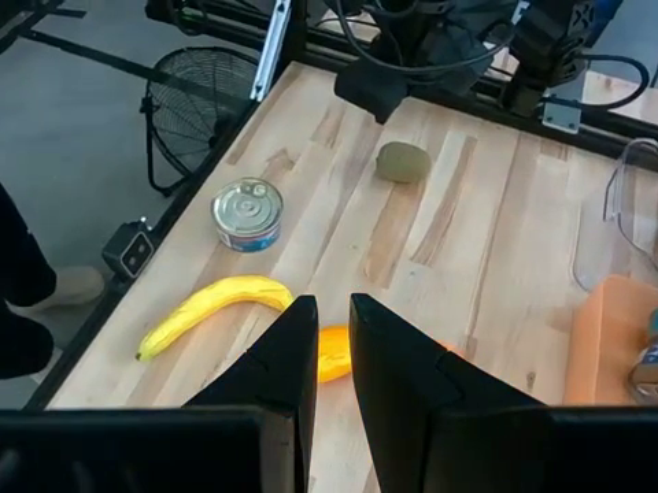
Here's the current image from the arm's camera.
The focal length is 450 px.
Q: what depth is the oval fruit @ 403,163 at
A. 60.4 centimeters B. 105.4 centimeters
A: A.
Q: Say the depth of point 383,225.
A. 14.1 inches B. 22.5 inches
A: B.
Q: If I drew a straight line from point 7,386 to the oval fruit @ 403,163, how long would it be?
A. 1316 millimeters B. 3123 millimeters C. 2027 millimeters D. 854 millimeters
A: A.
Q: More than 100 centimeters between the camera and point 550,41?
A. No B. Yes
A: A.
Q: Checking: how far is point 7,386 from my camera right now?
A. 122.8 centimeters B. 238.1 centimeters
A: A.
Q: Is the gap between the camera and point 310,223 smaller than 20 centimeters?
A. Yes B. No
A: B.
